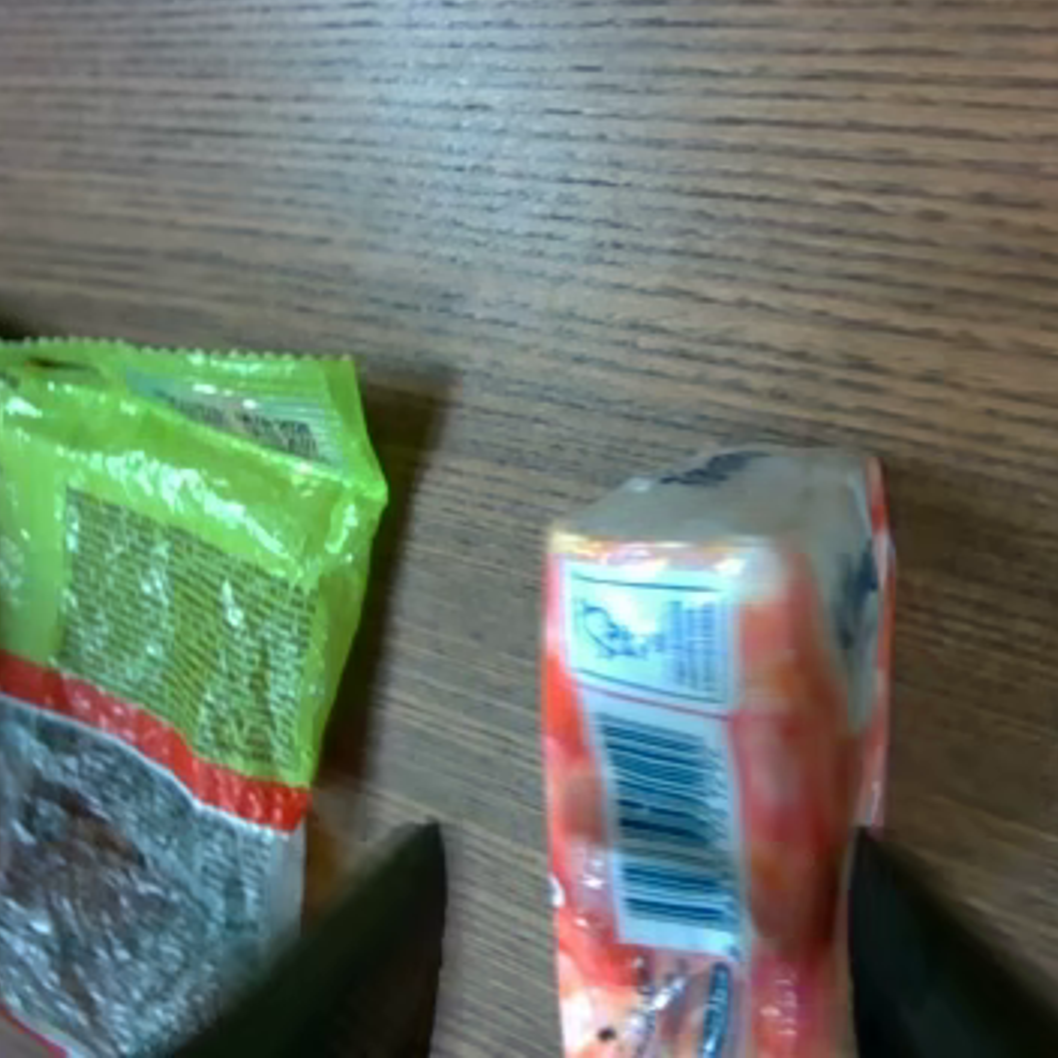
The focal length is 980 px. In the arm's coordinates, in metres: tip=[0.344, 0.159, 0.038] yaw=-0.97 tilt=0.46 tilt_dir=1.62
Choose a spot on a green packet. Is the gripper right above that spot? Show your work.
Green packet: at (157, 476)
Going straight down, the gripper lands at: (654, 859)
Offset right in the image ≈ -0.112 m
Offset up in the image ≈ 0.026 m
Image right, in the arm's axes = (cos(yaw), sin(yaw)) = (cos(-0.97), sin(-0.97)) = (0.565, -0.825)
Image up, in the arm's axes = (-sin(yaw), cos(yaw)) = (0.825, 0.565)
Move = offset right × image right + offset up × image up = -0.112 × (0.565, -0.825) + 0.026 × (0.825, 0.565) = (-0.042, 0.107) m
New position = tip + move = (0.344, 0.159) + (-0.042, 0.107) = (0.302, 0.266) m
Length of the move = √((-0.042)² + 0.107²) = 0.115 m
Lined up (within 0.02 m)? 0.115 ≥ 0.02, so no
